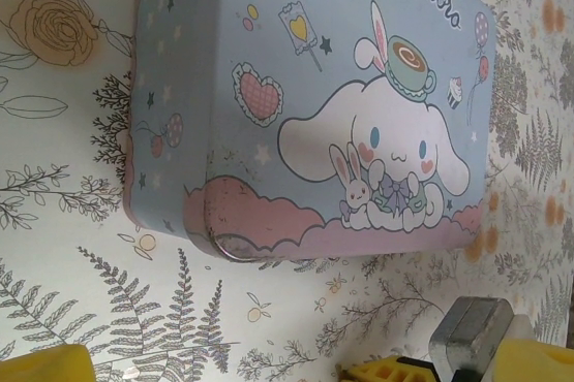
Question: How far do I need to slide sideways to line up with the tin at 261,171, in centimeters?
Answer: left by 0.9

Question: Determine the axial distance between the fingertips and the white cartoon dog at 385,152. Report lengths in centimeters. Just the number.
Answer: 8.7

Question: Compute the lateral displacement of the white cartoon dog at 385,152 from the center of the fingertips. Report lengths in centimeters.
Answer: right by 3.8

Question: How far forward along the approach axis does the tin at 261,171 sit relative to the gripper's fingertips, in centimeters? Just the number.
Answer: 4.6

Question: In the end effector frame, what up/down move lines me up with the tin at 261,171, in centimeters?
Answer: up by 3.0

